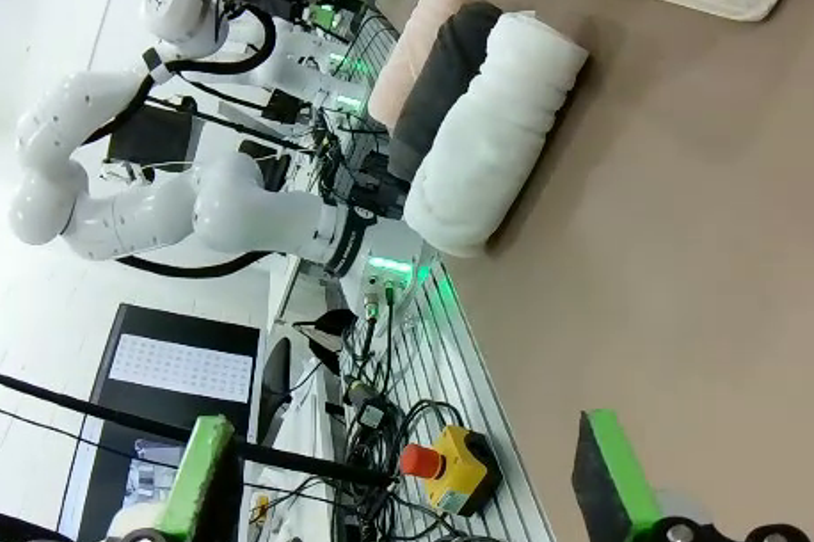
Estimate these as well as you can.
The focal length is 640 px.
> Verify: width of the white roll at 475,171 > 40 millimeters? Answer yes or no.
Yes.
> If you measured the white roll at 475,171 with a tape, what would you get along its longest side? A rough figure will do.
208 millimeters.
